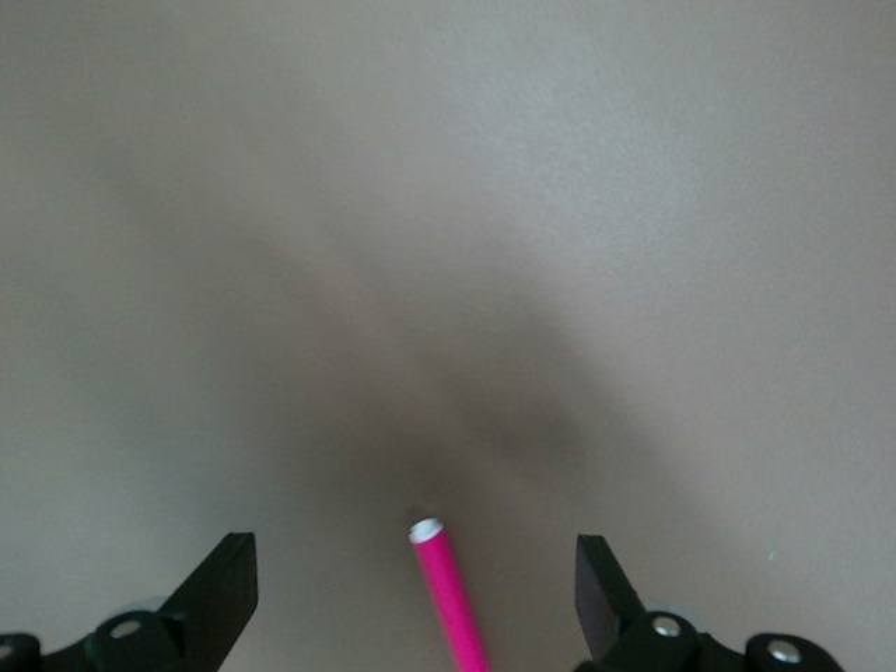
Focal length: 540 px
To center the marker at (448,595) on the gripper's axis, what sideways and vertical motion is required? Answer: It's 8 millimetres right and 83 millimetres down.
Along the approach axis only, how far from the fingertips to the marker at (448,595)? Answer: It's 117 millimetres.
